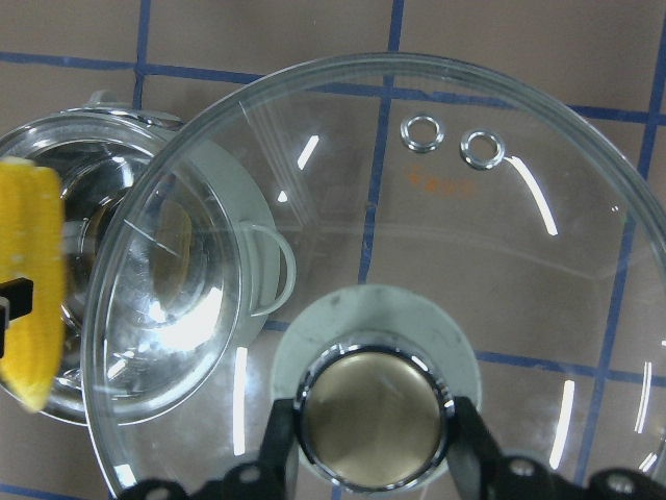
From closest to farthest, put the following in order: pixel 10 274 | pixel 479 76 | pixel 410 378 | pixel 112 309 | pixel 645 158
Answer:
pixel 410 378 → pixel 479 76 → pixel 112 309 → pixel 10 274 → pixel 645 158

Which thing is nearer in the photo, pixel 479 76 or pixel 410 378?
pixel 410 378

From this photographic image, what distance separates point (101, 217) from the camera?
17.63 inches

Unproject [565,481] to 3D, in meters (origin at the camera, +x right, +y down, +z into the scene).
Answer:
(0.054, 0.056, 0.113)

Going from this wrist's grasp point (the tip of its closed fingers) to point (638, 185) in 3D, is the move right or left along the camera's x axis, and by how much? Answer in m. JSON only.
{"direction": "right", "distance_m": 0.100}

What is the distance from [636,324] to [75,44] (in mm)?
606

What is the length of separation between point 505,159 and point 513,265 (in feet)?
0.479

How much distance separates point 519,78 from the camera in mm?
435

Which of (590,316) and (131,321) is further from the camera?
(590,316)

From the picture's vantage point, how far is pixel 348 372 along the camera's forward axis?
0.450ft

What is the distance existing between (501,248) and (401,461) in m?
0.350

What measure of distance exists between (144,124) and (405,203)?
0.771ft

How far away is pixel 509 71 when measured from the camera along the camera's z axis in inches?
17.13

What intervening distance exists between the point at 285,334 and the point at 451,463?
0.065 metres

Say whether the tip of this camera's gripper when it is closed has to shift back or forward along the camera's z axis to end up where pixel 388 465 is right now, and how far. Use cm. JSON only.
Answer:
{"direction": "back", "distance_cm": 2.4}

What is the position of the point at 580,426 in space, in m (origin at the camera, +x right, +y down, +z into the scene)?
(0.234, 0.174, 0.466)

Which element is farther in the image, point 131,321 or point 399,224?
point 399,224

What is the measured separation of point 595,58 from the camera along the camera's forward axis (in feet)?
1.396

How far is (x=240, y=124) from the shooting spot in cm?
20.2

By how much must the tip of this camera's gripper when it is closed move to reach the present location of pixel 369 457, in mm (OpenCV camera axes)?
(-2, 0, -23)

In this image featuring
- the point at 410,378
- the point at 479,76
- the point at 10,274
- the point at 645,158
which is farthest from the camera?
the point at 645,158

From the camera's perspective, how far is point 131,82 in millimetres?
473

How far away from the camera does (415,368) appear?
13.7 centimetres

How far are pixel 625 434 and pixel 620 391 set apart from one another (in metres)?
0.044

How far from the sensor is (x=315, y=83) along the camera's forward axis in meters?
0.188

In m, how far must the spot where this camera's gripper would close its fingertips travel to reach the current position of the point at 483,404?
0.354

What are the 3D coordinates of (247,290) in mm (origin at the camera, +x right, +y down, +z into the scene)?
(-59, 28, 307)
